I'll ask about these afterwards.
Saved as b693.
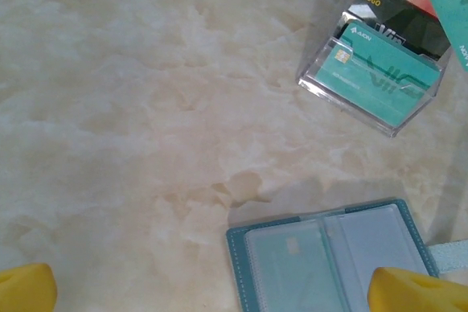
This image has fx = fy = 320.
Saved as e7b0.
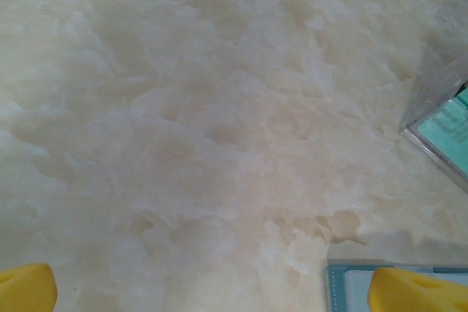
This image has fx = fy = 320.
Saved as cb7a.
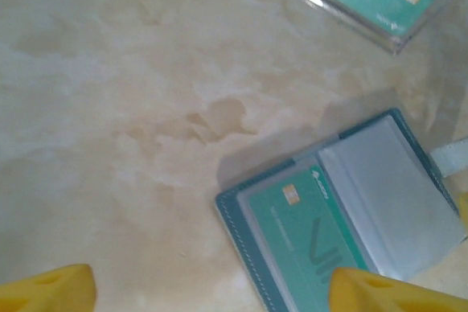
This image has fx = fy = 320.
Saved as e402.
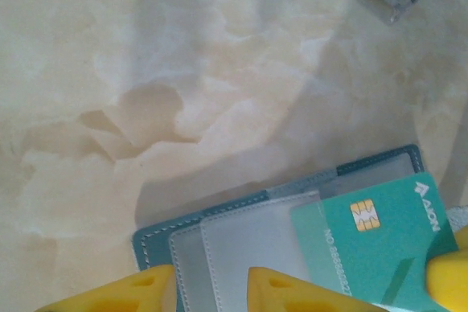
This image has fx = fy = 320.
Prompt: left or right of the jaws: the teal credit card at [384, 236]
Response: right

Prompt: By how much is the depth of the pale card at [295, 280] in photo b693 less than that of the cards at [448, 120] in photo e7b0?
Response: 6.7 centimeters

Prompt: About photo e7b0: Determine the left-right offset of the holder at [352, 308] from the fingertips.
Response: right 9.6 centimeters

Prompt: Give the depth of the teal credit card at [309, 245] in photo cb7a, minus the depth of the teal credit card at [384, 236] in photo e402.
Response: 6.4 centimeters

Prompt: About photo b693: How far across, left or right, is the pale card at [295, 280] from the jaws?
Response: right 5.6 centimeters

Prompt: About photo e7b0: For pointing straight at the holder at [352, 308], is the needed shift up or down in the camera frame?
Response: down

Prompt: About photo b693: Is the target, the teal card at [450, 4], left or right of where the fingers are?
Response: right

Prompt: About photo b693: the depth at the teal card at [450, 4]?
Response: 20.0 centimeters

